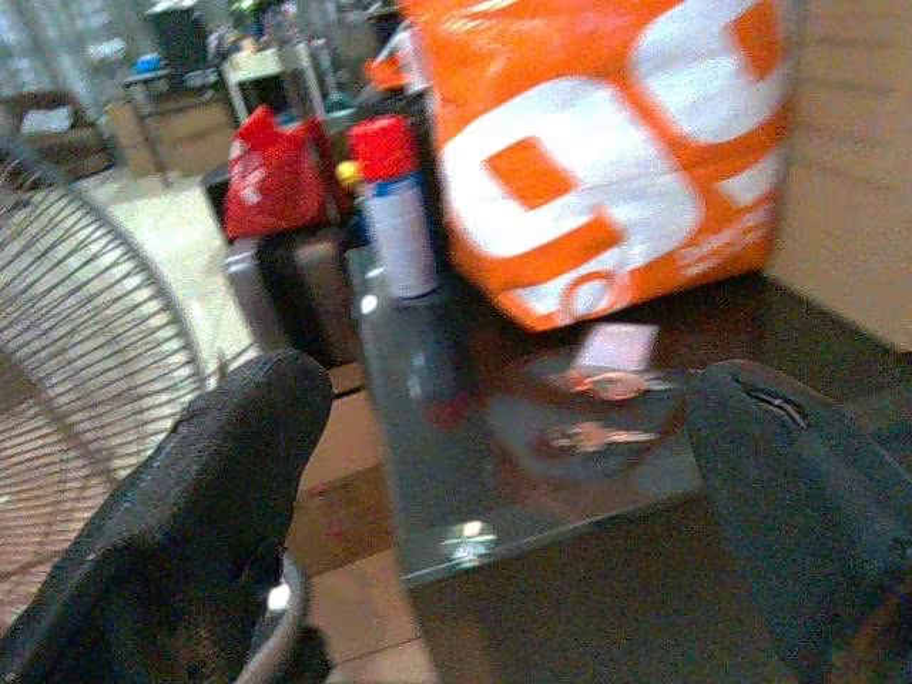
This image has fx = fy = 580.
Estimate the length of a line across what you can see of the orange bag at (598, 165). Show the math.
Actual span: about 29.4 cm
Edges: (441, 165), (780, 165)
Span in pixels = 780 - 441 = 339 px
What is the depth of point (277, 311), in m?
1.15
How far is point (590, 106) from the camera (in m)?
0.44
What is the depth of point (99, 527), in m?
0.06
